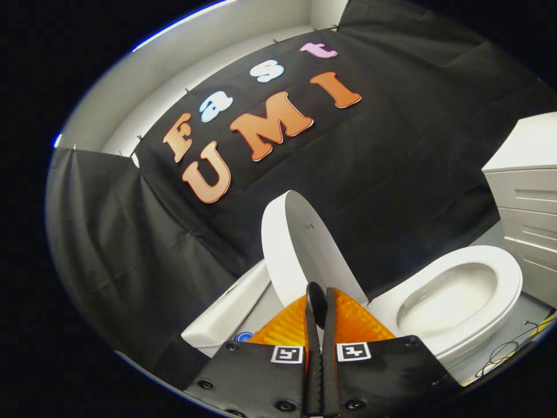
Question: In this picture, how far from the camera is the spot at pixel 376,202?
Answer: about 0.851m

Question: At which pixel can you see the black cloth wall, and how far away, in m? It may not be in the frame, in which case answer 'null'.
Answer: 408,174, 0.793m

